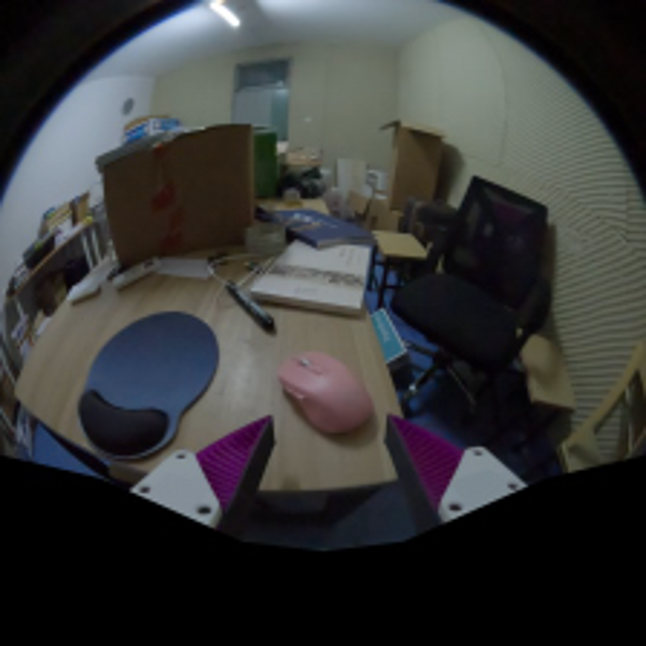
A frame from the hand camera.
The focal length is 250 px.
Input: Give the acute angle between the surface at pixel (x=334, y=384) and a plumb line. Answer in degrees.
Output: 88 deg.
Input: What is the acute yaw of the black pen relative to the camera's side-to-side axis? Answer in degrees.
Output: 47 deg.
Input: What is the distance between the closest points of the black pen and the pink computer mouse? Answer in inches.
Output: 3.1 inches.
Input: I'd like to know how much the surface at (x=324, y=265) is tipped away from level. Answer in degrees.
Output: 2 deg.
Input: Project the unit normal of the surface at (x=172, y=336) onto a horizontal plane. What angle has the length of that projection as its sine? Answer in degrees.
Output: 0 deg.
